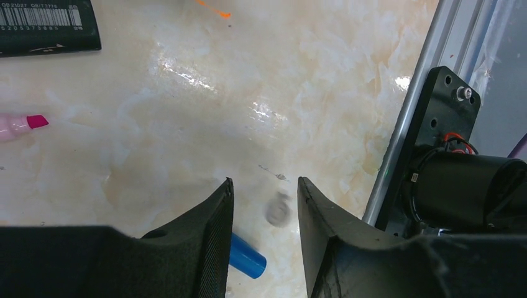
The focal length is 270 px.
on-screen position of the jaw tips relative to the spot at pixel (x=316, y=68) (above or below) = below
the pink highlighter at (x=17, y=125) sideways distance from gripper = left by 10.7 centimeters
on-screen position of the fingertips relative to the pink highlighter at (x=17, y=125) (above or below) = below
